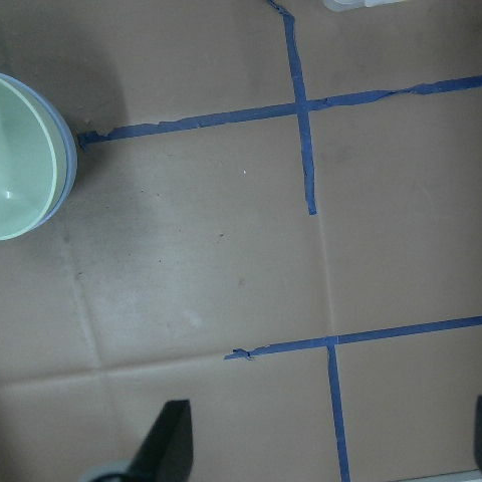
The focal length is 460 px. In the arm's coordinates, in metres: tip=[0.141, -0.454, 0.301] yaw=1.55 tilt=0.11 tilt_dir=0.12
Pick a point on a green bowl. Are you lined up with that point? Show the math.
Green bowl: pixel (8, 165)
Where the gripper would land: (304, 237)
Gap right in the image ≈ -0.272 m
Gap up in the image ≈ 0.075 m
Image right, in the arm's axes = (cos(yaw), sin(yaw)) = (cos(1.55), sin(1.55)) = (0.021, 1.000)
Image up, in the arm's axes = (-sin(yaw), cos(yaw)) = (-1.000, 0.021)
Move = gap right × image right + gap up × image up = -0.272 × (0.021, 1.000) + 0.075 × (-1.000, 0.021) = (-0.081, -0.270) m
Target = tip + move = (0.141, -0.454) + (-0.081, -0.270) = (0.060, -0.724) m
Distance to move = √((-0.081)² + (-0.270)²) = 0.282 m
Lined up (within 0.02 m)? 0.282 ≥ 0.02, so no
